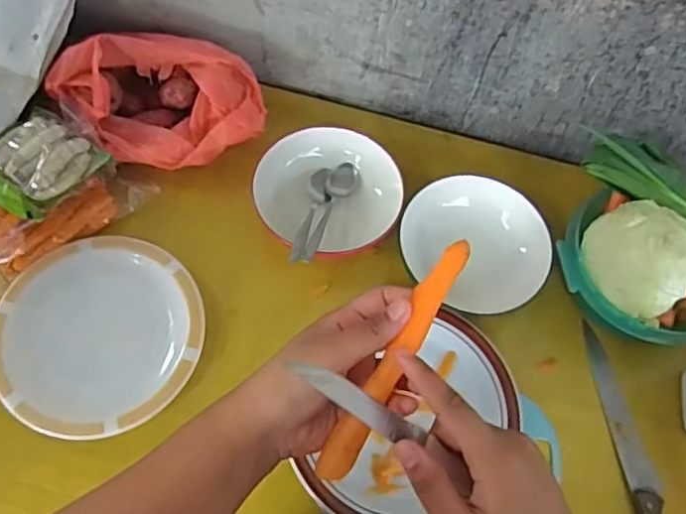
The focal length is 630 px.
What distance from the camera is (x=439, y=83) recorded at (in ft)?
2.571

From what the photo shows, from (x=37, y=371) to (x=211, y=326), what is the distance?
181 mm

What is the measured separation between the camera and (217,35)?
811mm

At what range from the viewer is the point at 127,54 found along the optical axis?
0.743m

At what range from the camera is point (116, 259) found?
686 mm

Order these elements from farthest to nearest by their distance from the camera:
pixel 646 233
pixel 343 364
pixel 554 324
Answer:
pixel 554 324, pixel 646 233, pixel 343 364

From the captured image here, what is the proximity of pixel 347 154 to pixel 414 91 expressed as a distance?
140 millimetres

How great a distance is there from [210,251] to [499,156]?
0.396 metres

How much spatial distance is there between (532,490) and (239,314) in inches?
16.93

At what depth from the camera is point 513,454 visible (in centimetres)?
34.7

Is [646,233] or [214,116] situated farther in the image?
[214,116]

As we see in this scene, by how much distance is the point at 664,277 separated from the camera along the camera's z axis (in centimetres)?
63.2

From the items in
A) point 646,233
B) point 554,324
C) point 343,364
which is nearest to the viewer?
point 343,364

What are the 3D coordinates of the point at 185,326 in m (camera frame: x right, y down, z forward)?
(-0.167, 0.074, 0.669)

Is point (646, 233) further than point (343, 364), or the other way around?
point (646, 233)

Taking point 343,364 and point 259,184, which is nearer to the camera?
point 343,364

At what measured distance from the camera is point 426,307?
38.0 centimetres

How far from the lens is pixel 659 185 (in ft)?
2.209

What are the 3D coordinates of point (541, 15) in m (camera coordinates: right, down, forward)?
(0.205, -0.250, 0.658)

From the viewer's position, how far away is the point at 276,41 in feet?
2.574

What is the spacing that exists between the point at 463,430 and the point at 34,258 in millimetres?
545

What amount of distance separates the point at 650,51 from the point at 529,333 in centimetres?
32.4

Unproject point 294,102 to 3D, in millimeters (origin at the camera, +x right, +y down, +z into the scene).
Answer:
(-66, -208, 852)
